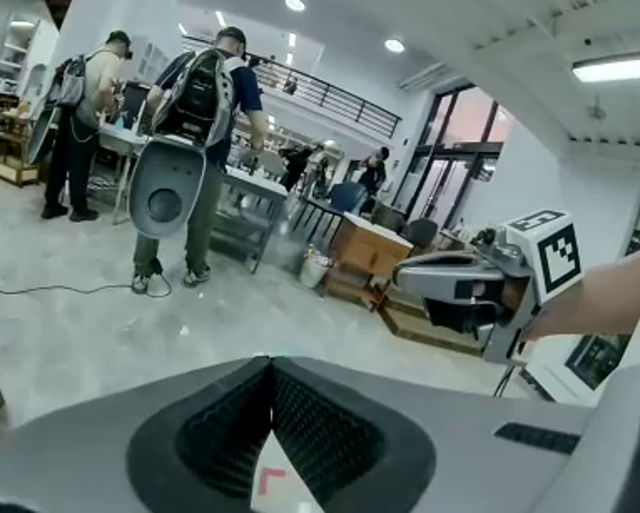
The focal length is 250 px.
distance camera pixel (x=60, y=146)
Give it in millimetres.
1127 mm
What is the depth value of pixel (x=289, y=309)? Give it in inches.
73.6 in
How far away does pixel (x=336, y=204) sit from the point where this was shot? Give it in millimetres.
2845 mm
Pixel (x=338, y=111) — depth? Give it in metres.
5.923 m
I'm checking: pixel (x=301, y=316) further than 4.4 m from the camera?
no
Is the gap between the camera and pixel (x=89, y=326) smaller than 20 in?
no
